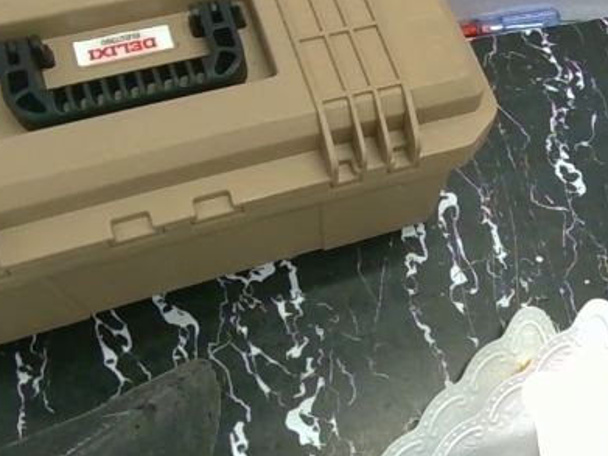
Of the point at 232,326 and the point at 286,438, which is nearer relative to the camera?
the point at 286,438

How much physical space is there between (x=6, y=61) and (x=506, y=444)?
1.220 ft

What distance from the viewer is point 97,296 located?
1.800 ft

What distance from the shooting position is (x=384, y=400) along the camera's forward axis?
1.814ft

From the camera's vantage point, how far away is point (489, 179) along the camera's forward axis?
0.638m

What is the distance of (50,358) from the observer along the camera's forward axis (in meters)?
0.584

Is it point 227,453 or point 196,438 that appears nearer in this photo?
point 196,438

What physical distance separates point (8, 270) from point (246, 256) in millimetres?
186

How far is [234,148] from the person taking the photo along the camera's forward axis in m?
0.418

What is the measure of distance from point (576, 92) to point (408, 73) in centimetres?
33.3

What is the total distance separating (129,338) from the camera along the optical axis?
588 millimetres

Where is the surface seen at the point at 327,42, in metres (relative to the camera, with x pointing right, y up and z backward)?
(0.017, 0.115, -0.437)

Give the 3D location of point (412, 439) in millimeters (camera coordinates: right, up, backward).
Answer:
(86, -168, -517)

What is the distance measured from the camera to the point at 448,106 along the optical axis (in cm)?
43.2

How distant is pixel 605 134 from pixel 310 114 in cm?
38.4

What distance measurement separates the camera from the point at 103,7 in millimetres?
457

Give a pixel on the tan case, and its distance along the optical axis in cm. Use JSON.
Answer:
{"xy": [90, 223], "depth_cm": 42.3}
